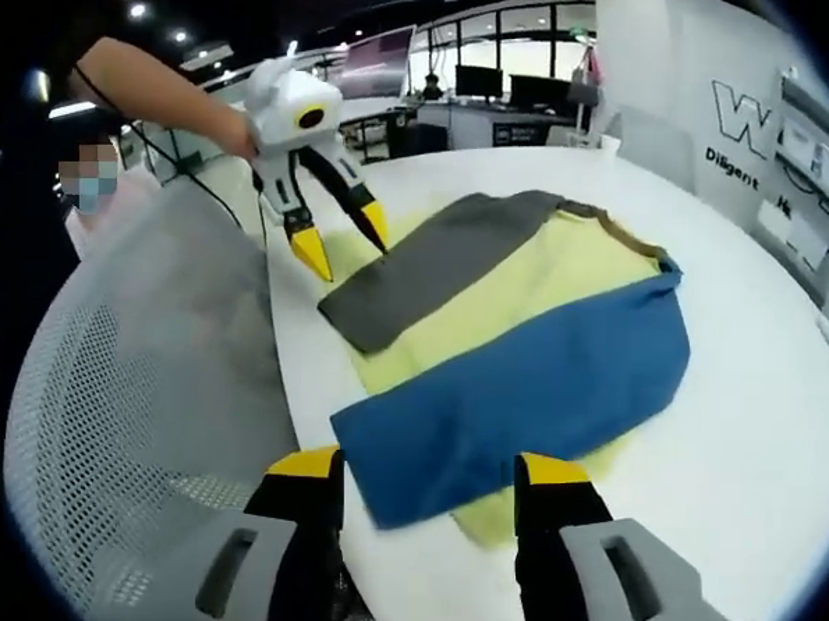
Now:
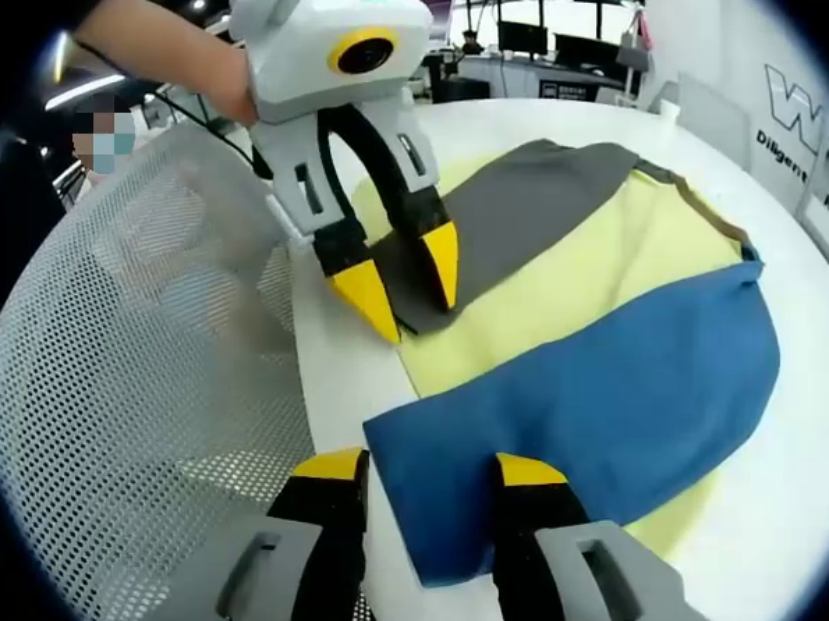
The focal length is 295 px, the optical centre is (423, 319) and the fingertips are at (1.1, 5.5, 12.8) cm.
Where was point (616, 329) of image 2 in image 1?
[524, 338]
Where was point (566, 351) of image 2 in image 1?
[480, 358]
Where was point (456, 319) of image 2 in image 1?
[395, 341]
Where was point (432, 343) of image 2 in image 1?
[378, 358]
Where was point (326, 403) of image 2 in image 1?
[302, 403]
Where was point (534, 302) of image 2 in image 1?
[457, 323]
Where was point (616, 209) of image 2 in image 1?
[536, 245]
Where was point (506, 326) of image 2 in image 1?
[435, 342]
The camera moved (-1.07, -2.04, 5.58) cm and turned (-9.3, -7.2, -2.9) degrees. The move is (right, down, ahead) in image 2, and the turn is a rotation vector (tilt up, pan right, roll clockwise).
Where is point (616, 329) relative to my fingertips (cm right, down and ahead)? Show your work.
Same point in image 1: (524, 338)
Lens distortion: too large to triangulate
Depth by eye: about 13.9 cm
Right of the camera: about 10.7 cm
Down from the camera: about 0.6 cm
From the fingertips = (right, down, depth) - fingertips = (10.7, 0.6, 13.9) - (1.1, 5.5, 12.8) = (9.6, -4.9, 1.1) cm
Between the fingers? no
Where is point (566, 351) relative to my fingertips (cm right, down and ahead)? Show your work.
Same point in image 1: (480, 358)
Lens distortion: too large to triangulate
Depth by eye: about 13.8 cm
Right of the camera: about 7.3 cm
Down from the camera: about 1.7 cm
From the fingertips = (right, down, depth) - fingertips = (7.3, 1.7, 13.8) - (1.1, 5.5, 12.8) = (6.2, -3.8, 1.0) cm
Between the fingers? no
